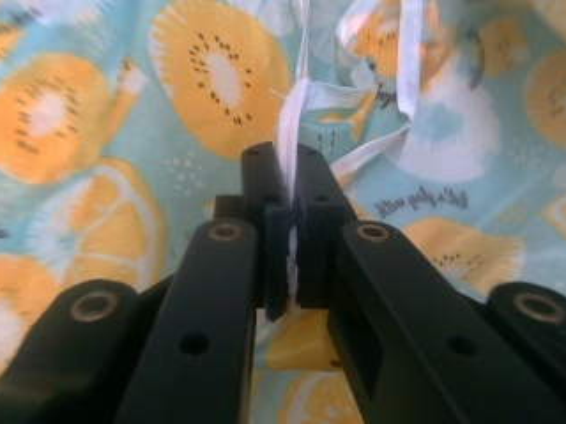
Looking at this photo, what's the depth of the point at <540, 280>?
A) 5.0 cm
B) 8.3 cm
C) 13.8 cm
D) 3.1 cm
C
Looking at this photo, what's the depth of the point at <317, 135>?
A) 8.0 cm
B) 12.9 cm
B
Looking at this photo, what's the depth of the point at <444, 297>?
A) 15.8 cm
B) 10.2 cm
C) 6.5 cm
C
Looking at this photo, what's the depth of the point at <50, 237>?
A) 23.1 cm
B) 5.9 cm
C) 11.6 cm
C
Looking at this photo, what's the depth of the point at <248, 80>?
A) 13.8 cm
B) 61.7 cm
C) 37.5 cm
D) 22.8 cm
A
Looking at this photo, what's the depth of the point at <347, 66>?
A) 14.2 cm
B) 5.1 cm
C) 23.8 cm
D) 8.5 cm
A
Range to the point at <204, 336>?
A) 5.6 cm
B) 2.0 cm
C) 3.3 cm
A
So how far is the point at <444, 297> from the point at <204, 336>?
A) 6.2 cm
B) 3.9 cm
B
